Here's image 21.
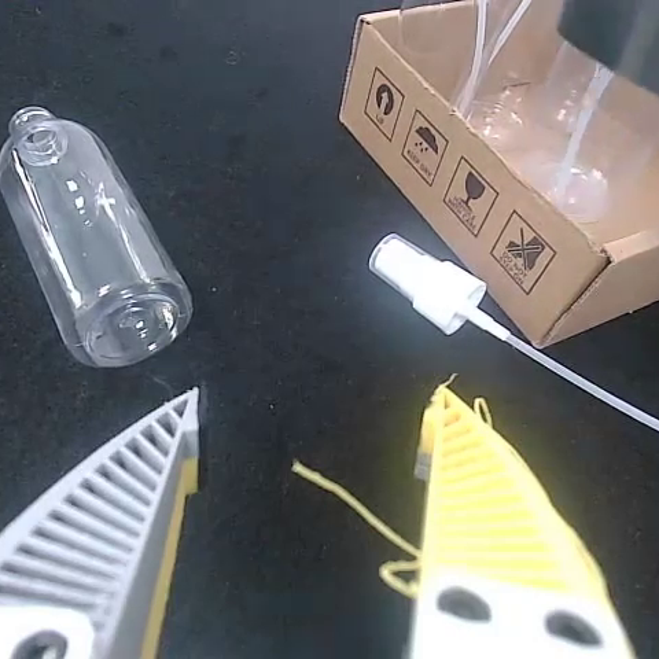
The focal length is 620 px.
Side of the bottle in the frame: left.
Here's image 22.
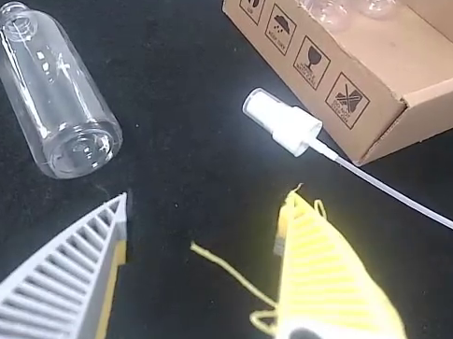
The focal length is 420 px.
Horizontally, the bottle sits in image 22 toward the left.
